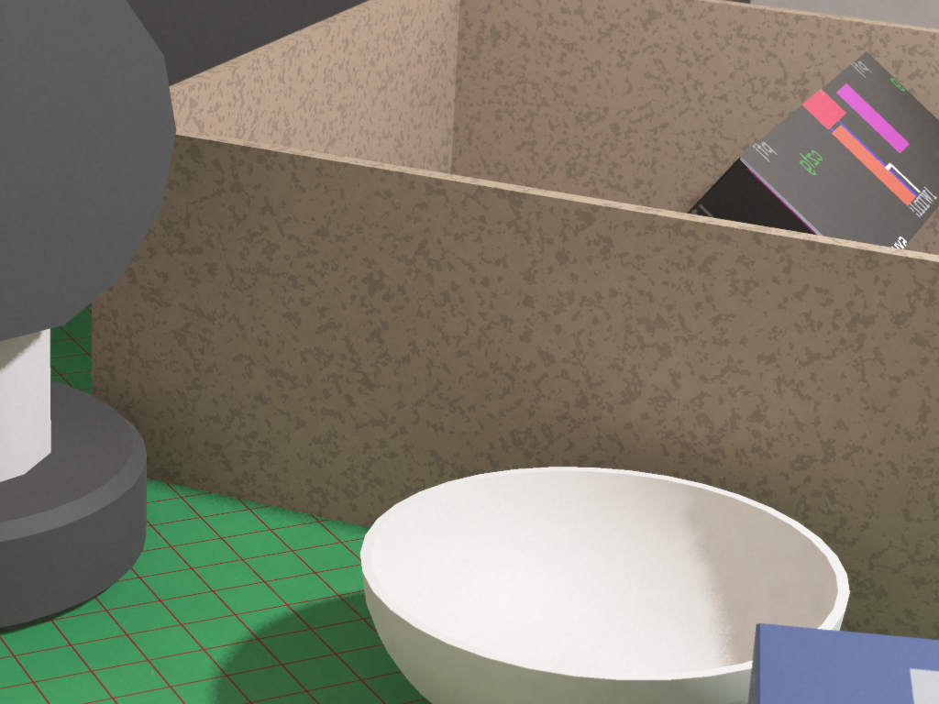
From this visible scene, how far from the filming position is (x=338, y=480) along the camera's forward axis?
783mm

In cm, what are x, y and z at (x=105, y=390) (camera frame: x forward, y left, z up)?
(80.7, 12.0, -1.3)

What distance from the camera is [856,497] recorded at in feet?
2.349

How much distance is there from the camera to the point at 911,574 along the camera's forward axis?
71.7 cm

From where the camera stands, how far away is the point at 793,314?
70.6 cm

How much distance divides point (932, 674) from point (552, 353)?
228mm

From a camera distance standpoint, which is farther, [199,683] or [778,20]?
[778,20]

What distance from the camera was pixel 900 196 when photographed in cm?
86.3

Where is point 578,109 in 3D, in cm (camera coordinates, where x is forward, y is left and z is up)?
(103.1, -4.6, 10.3)

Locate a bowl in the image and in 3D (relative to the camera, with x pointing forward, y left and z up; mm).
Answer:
(589, 588), at (717, -35, -70)

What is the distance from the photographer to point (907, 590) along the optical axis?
0.719 meters

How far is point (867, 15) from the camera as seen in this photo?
3367mm

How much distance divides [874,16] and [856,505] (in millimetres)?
2733

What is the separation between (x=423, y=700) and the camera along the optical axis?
0.678 meters

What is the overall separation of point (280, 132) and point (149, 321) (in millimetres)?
129

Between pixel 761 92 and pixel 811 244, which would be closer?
pixel 811 244

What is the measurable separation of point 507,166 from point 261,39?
28.2 centimetres

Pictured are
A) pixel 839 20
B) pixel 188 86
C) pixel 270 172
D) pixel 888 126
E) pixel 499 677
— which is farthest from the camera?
pixel 839 20
